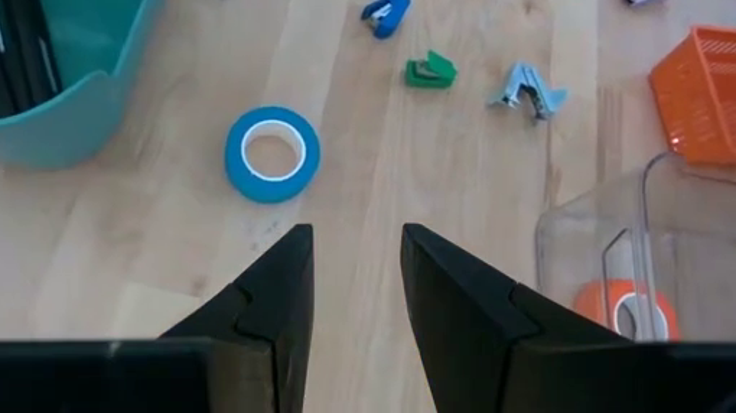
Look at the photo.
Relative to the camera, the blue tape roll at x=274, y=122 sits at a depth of 0.31 metres.
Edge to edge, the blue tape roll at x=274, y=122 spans 0.06 metres.
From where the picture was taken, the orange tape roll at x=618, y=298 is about 0.33 metres away.
